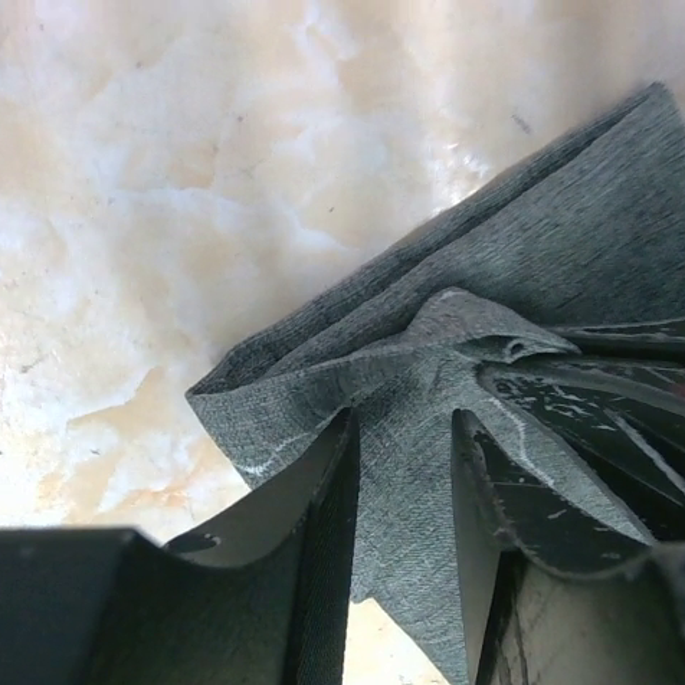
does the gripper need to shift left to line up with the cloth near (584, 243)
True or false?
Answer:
False.
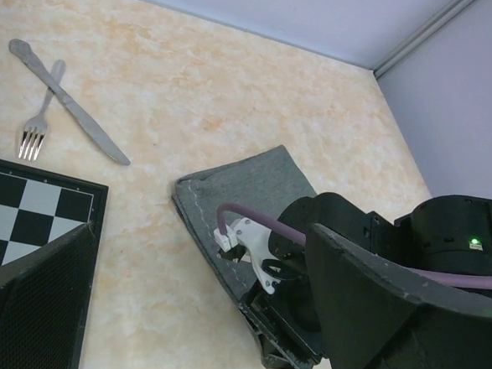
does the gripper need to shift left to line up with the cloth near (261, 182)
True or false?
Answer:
False.
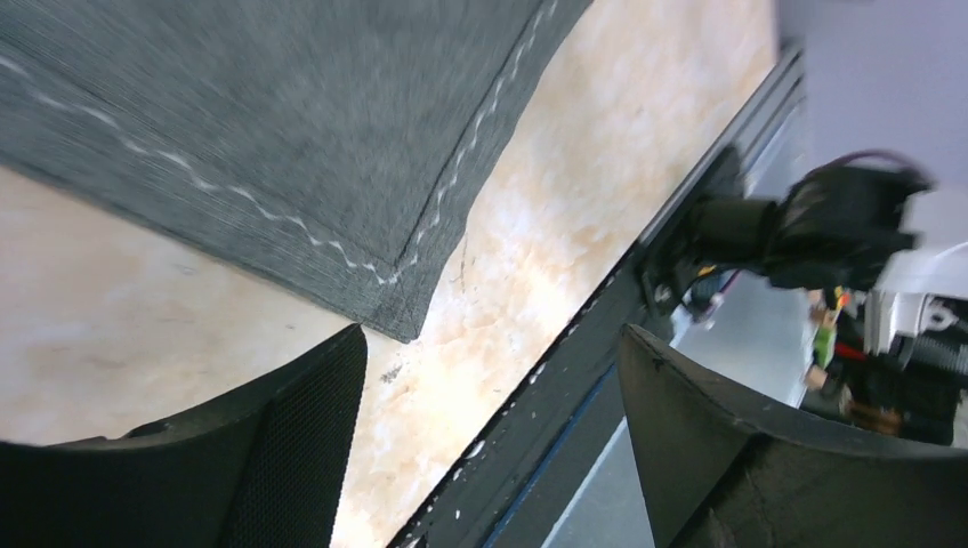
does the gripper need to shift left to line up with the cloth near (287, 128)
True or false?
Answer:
True.
